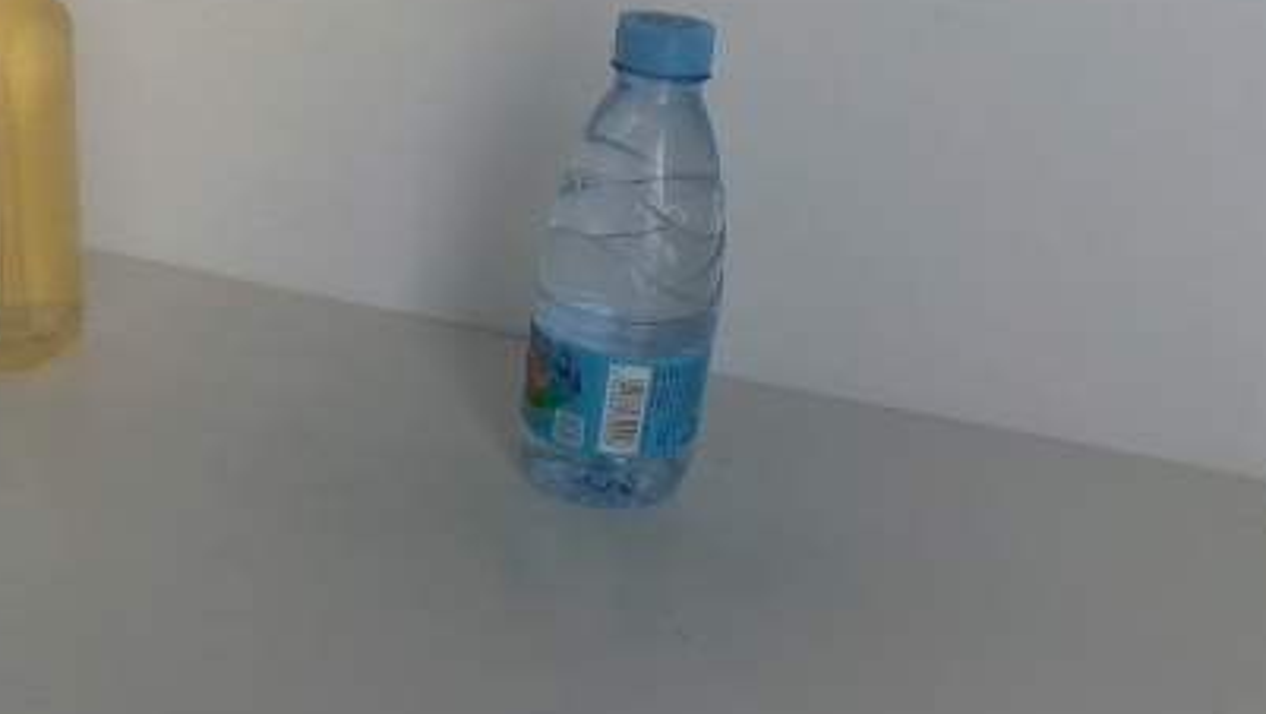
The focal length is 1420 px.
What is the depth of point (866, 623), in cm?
48.0
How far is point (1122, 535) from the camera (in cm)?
56.6
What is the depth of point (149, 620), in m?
0.424
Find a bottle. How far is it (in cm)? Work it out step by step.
Pixel: (629, 295)
Endpoints: (545, 248), (720, 272)
Apparent size = sqrt((720 - 545)^2 + (272 - 248)^2) = 177 px
Actual size: about 6.1 cm
Depth = focal length * actual size / apparent size = 1420 * 6.1 / 177 = 48.9 cm
